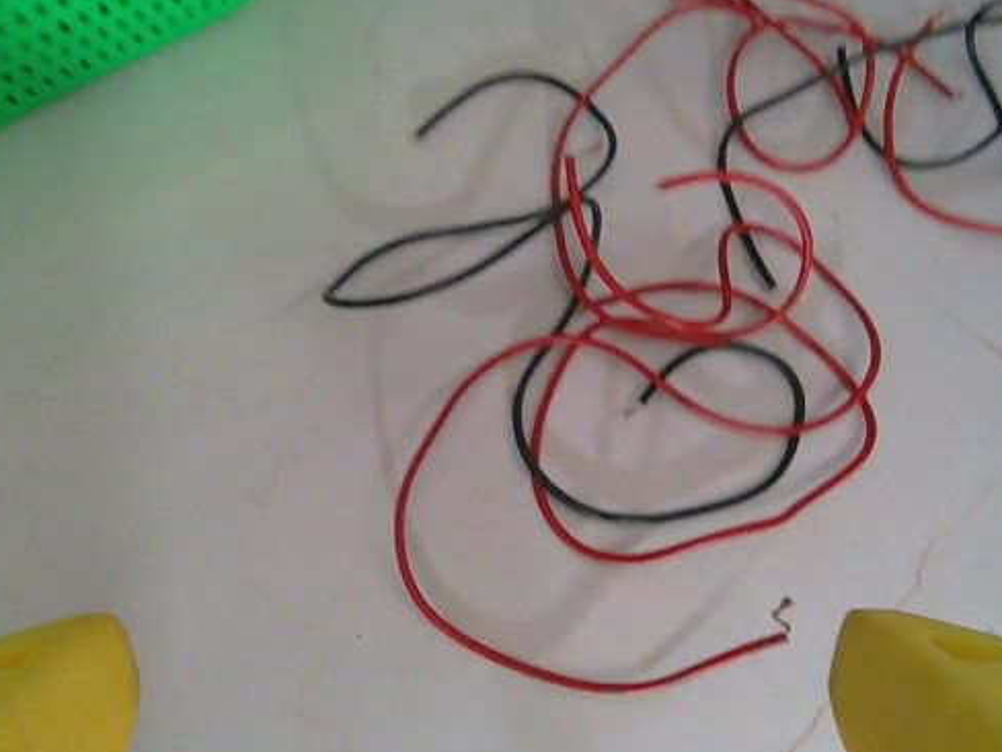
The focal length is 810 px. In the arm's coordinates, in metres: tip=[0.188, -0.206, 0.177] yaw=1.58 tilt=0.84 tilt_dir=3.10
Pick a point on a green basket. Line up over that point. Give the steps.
Green basket: pixel (13, 5)
Going straight down, the gripper lands at: (451, 676)
Offset right in the image ≈ -0.138 m
Offset up in the image ≈ 0.193 m
Image right, in the arm's axes = (cos(yaw), sin(yaw)) = (cos(1.58), sin(1.58)) = (-0.009, 1.000)
Image up, in the arm's axes = (-sin(yaw), cos(yaw)) = (-1.000, -0.009)
Move = offset right × image right + offset up × image up = -0.138 × (-0.009, 1.000) + 0.193 × (-1.000, -0.009) = (-0.192, -0.140) m
Goal = tip + move = (0.188, -0.206) + (-0.192, -0.140) = (-0.004, -0.346) m
Length of the move = √((-0.192)² + (-0.140)²) = 0.238 m
Lined up before moving (within 0.02 m)? 0.238 ≥ 0.02, so no
